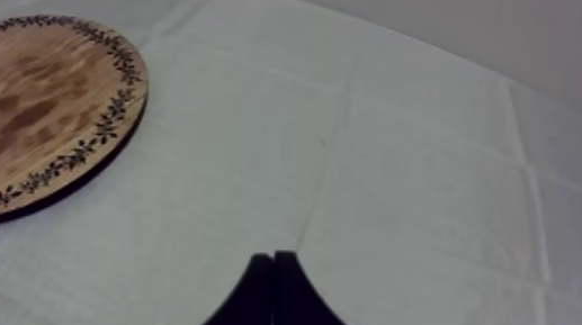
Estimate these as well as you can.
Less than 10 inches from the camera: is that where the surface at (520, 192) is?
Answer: No.
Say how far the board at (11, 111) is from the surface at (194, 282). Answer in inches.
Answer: 9.2 inches.
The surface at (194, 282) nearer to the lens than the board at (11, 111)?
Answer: Yes.
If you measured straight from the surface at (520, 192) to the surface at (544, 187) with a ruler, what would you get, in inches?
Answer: 1.7 inches.
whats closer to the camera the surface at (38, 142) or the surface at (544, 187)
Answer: The surface at (38, 142).
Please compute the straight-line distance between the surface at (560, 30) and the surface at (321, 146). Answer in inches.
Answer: 17.5 inches.
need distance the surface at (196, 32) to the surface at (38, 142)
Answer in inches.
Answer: 9.4 inches.
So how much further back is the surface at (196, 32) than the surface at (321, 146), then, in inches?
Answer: 3.7 inches.
